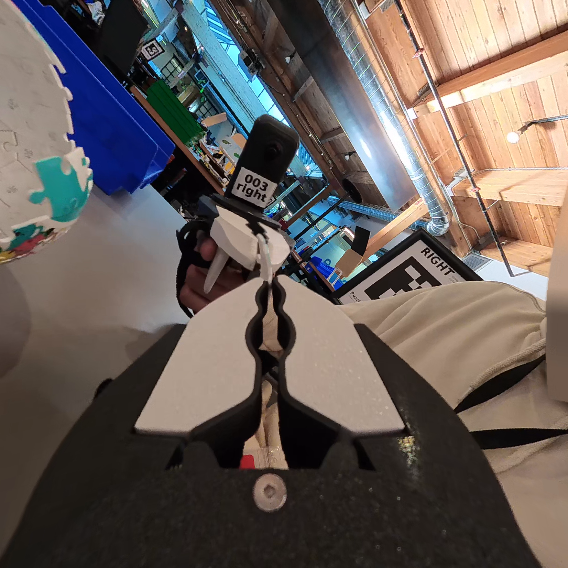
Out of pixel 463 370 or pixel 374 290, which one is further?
pixel 374 290

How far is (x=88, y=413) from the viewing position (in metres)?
0.06

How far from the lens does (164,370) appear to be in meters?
0.07

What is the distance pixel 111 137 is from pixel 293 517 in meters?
0.45

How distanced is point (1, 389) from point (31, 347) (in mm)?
32

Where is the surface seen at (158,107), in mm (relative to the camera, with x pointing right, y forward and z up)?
(-658, 1482, 914)

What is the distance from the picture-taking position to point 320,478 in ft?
0.16

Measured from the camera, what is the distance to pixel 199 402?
6.6cm

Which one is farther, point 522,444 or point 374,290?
point 374,290

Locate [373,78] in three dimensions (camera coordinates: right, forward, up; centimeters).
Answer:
(101.4, 336.6, 233.3)

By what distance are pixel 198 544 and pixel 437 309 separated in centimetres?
44.4

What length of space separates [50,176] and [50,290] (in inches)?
4.80

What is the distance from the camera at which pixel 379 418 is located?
64 mm

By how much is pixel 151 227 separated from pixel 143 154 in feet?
0.37

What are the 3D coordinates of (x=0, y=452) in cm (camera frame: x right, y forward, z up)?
(-12.6, 11.4, -7.5)

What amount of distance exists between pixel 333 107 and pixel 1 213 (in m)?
4.62

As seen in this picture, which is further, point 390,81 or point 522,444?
point 390,81

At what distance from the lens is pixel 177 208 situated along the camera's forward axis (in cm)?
296.5

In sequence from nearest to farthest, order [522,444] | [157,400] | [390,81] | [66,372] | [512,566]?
[512,566], [157,400], [66,372], [522,444], [390,81]

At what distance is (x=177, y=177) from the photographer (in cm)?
170.9

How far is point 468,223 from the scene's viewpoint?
4.64 metres

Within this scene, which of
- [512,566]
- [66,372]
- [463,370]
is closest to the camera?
[512,566]

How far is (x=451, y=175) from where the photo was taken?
430.0 centimetres
